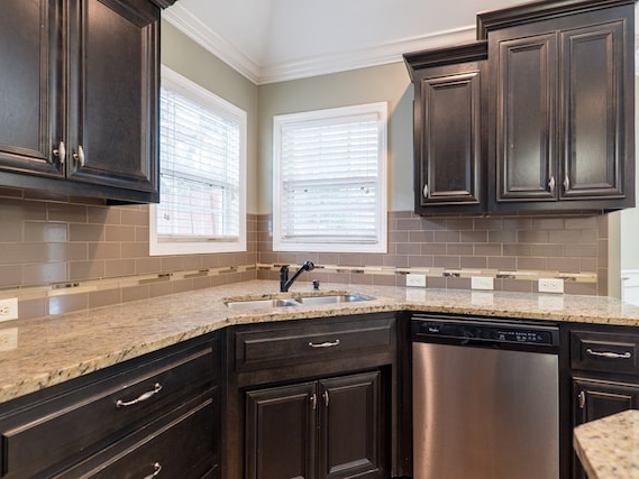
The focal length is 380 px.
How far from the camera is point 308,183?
9.89ft

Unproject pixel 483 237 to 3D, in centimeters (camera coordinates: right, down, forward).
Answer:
(110, -2, 254)

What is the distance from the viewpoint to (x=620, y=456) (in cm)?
57

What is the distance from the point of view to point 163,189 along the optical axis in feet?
7.50

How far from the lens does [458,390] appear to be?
1.90m

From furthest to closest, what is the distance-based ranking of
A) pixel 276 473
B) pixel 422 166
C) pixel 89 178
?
1. pixel 422 166
2. pixel 276 473
3. pixel 89 178

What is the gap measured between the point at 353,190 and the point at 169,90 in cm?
139

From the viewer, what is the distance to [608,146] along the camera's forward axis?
77.4 inches

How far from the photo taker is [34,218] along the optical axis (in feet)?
5.41

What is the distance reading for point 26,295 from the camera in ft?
5.33

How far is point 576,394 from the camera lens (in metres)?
1.72

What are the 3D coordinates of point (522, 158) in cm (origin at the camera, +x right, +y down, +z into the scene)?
(115, -46, 212)

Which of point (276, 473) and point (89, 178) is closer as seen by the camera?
point (89, 178)

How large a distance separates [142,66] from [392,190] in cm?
173

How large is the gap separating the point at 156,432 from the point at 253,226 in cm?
194

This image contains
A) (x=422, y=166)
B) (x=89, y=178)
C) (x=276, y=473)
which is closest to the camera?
(x=89, y=178)

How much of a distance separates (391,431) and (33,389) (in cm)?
164

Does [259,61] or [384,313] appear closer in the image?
[384,313]

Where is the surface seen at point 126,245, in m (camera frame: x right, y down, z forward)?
(-1.03, 0.03, 2.08)

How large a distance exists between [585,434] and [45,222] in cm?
199

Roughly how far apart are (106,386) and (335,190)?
82.4 inches

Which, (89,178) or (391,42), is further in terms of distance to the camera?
(391,42)

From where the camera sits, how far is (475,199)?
225cm
